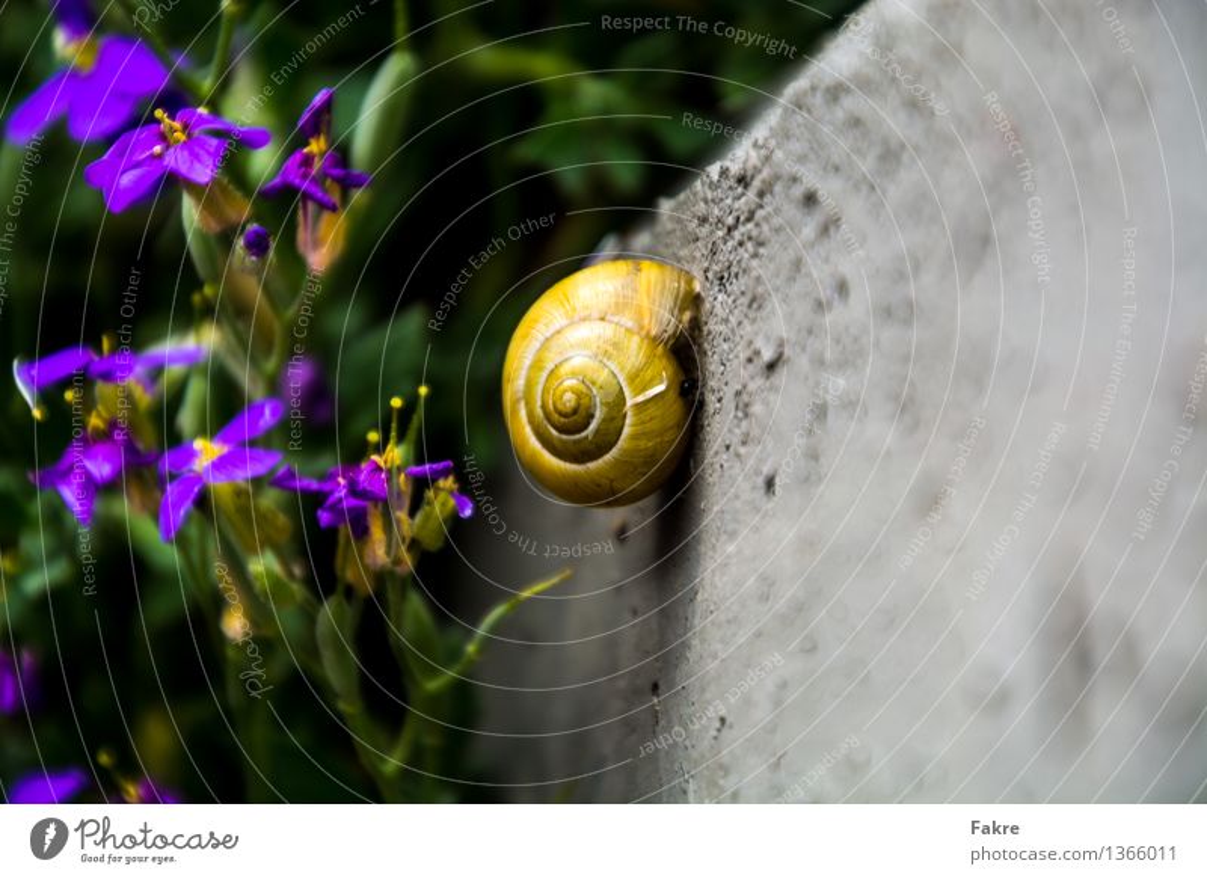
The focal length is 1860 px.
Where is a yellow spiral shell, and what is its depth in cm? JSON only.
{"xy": [602, 380], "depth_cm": 15.3}
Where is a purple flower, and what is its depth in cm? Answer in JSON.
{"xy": [98, 367], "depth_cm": 15.1}
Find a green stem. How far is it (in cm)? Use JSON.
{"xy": [486, 631], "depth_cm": 14.6}
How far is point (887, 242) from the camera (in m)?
0.145
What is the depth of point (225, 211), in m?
0.152
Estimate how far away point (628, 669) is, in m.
0.171
